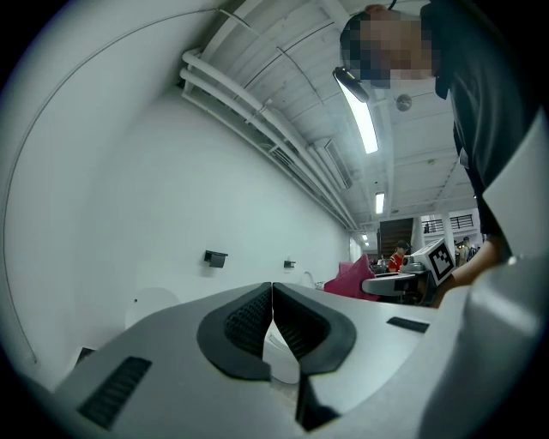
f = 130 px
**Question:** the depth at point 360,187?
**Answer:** 2.6 m

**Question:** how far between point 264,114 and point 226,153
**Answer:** 0.6 m

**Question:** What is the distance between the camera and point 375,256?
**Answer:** 4.5 m

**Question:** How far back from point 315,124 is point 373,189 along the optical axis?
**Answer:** 1.0 m

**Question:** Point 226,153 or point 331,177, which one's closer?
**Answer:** point 226,153

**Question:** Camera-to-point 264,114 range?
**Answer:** 1.1 m

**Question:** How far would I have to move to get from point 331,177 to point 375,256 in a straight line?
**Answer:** 4.6 m

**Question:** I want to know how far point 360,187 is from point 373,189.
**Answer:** 0.3 m

